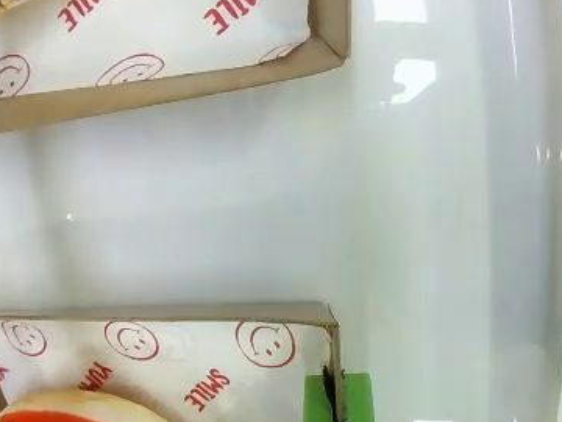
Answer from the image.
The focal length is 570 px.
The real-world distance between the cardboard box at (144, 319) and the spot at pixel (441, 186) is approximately 0.090 meters.
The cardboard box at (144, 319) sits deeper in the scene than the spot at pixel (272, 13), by 0.029 meters.
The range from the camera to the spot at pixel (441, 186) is 0.136 meters.
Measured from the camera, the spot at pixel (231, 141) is 0.144 meters away.
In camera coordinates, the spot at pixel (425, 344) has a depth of 0.149 meters.
